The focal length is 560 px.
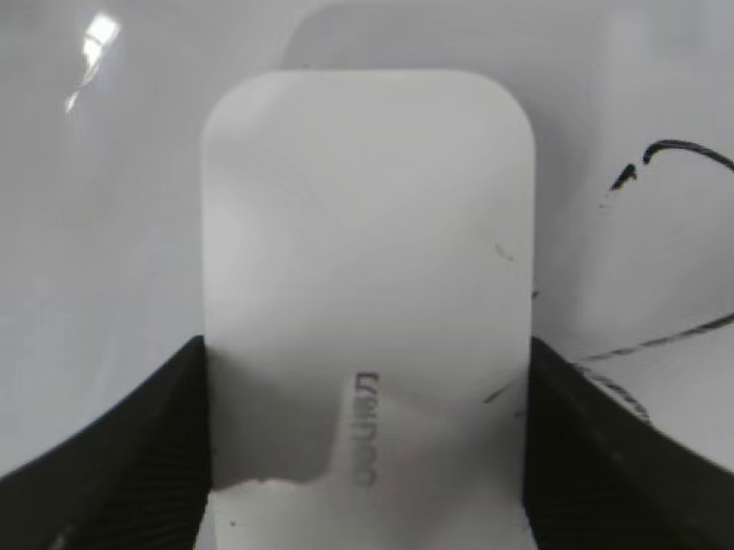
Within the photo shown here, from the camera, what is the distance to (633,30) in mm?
122

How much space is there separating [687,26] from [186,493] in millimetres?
135

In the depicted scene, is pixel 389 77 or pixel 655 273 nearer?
pixel 389 77

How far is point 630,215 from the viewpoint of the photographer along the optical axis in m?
0.130

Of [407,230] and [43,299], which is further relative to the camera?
[43,299]

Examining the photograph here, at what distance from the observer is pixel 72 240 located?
5.38 inches

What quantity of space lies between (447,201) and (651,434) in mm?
48

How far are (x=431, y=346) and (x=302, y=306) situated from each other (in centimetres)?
2.5

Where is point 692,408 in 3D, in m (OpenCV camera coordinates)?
(0.079, 0.038, 0.139)

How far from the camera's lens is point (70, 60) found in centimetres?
12.8

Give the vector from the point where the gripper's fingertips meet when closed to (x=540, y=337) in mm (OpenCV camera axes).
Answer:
(43, -5, 16)

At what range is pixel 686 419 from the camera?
14.0 centimetres

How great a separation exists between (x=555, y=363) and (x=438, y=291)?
0.025 metres

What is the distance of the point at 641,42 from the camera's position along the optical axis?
12.3 cm

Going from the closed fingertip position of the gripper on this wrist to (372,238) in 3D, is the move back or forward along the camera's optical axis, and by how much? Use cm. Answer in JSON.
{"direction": "back", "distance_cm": 1.9}

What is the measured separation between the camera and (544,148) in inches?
5.01

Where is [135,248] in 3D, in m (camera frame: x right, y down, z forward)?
(-0.056, -0.001, 0.137)

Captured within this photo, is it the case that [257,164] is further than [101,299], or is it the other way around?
[101,299]

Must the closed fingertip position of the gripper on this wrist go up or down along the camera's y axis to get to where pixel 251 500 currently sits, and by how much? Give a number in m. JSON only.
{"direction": "down", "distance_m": 0.023}

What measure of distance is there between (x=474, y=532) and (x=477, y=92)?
0.276 feet

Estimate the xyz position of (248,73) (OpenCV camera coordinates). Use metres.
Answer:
(-0.027, -0.041, 0.127)

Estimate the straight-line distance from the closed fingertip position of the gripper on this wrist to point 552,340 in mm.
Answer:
48

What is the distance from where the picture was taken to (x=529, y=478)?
0.105 metres

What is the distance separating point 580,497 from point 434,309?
1.46 inches

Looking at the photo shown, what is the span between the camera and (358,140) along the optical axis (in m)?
0.101
